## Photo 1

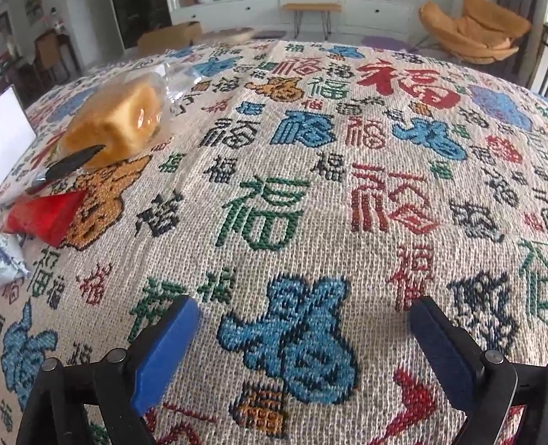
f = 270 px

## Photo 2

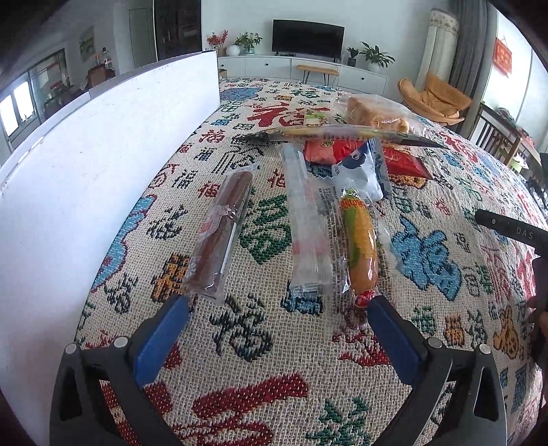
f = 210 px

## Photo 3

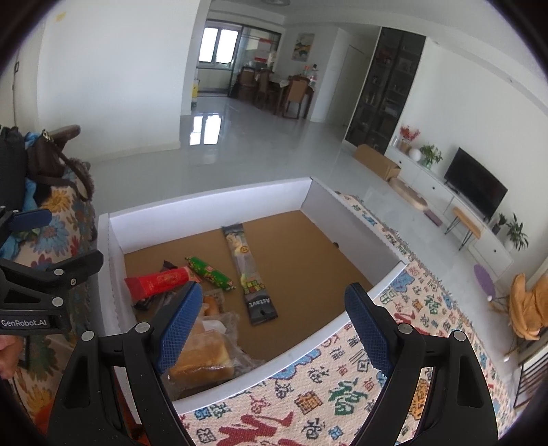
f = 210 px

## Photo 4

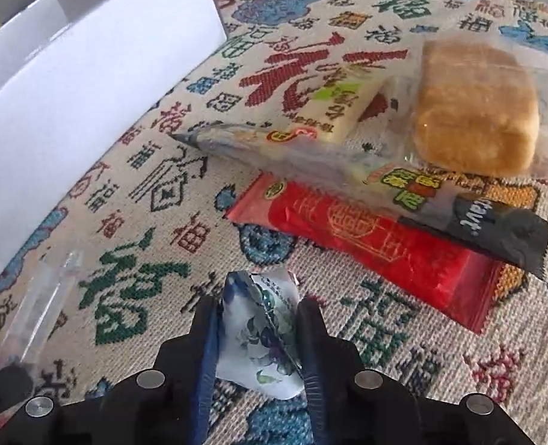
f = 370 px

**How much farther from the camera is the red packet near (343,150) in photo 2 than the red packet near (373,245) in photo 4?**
2.5 centimeters

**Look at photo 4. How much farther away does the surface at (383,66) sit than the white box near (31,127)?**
4.9 centimeters

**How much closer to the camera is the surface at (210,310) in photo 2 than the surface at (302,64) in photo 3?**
341.3 centimeters

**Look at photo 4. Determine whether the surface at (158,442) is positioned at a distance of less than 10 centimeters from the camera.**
yes

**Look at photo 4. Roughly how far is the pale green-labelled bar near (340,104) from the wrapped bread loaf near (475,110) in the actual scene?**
8.6 centimeters

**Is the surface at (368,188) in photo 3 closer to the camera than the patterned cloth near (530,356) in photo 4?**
no

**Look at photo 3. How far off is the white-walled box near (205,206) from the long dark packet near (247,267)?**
13.3 centimeters

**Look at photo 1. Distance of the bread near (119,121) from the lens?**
16.5 centimeters

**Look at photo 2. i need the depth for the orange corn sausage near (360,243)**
11.2 centimeters

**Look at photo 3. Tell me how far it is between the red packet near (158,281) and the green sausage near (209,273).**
8.8 centimeters

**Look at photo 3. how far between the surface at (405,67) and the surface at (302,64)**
242.9 centimeters

